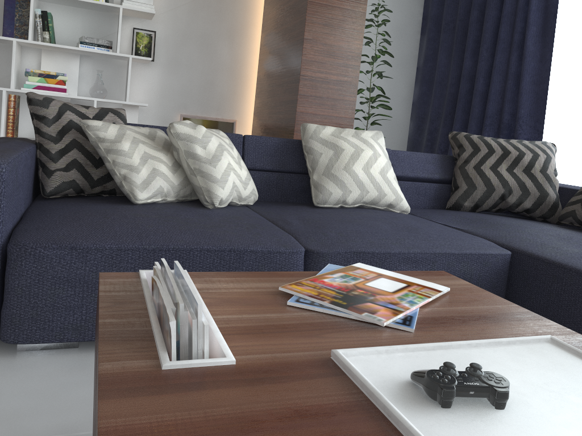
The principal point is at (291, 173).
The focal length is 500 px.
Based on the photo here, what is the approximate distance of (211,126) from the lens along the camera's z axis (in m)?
4.44

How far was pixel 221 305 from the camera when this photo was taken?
2.78 ft

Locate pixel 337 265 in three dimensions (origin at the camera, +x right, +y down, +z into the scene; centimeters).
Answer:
(11, 21, 116)

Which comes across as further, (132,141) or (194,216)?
(132,141)

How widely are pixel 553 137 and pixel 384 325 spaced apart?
10.6 feet

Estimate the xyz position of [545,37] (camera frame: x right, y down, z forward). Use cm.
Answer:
(181, -97, 357)

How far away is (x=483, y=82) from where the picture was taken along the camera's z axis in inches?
160

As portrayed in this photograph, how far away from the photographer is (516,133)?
12.2 ft

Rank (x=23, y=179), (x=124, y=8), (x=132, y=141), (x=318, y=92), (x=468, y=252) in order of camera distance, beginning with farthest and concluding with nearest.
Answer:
(x=124, y=8) → (x=318, y=92) → (x=132, y=141) → (x=468, y=252) → (x=23, y=179)

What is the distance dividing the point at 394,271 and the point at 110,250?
2.41 feet

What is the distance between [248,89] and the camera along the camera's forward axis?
4.53 m

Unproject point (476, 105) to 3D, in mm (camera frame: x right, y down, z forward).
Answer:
(1511, -556, 4101)

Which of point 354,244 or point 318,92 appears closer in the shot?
point 354,244

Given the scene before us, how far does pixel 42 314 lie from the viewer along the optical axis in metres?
1.28

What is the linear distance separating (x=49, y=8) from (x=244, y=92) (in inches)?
65.9

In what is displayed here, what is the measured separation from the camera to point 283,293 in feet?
3.10

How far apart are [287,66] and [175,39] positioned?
3.79 feet

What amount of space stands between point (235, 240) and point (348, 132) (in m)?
1.12

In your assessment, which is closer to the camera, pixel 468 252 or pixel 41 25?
pixel 468 252

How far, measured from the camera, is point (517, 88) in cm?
381

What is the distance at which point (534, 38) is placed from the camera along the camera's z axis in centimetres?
365

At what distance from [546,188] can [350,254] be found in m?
1.51

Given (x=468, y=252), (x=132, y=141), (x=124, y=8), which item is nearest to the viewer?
(x=468, y=252)
